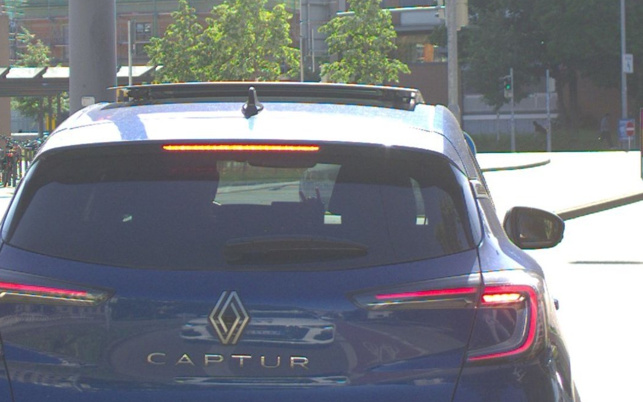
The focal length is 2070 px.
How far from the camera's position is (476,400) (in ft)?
16.5

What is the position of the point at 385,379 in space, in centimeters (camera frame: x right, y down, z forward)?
(15, 43, 498)

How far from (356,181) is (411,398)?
0.57 meters

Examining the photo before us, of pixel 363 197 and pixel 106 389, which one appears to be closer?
pixel 106 389

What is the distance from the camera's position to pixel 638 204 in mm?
30713

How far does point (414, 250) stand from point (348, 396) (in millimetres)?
392

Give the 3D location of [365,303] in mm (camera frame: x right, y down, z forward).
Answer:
(107, 243, 4984)

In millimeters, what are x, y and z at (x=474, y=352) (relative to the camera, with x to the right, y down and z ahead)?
(365, 361, 5001)

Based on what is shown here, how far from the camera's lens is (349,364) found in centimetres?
498

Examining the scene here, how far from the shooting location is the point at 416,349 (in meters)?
4.99

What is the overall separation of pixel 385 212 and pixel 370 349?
0.37 meters

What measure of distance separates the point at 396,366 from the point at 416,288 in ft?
0.64

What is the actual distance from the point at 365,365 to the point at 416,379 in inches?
5.1

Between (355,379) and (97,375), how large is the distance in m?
0.62

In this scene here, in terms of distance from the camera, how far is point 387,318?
494cm

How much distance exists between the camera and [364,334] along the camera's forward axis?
16.3 feet

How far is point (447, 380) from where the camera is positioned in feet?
16.4

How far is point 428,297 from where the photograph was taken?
16.4 feet

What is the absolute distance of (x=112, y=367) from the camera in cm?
496

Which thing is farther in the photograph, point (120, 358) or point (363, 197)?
point (363, 197)
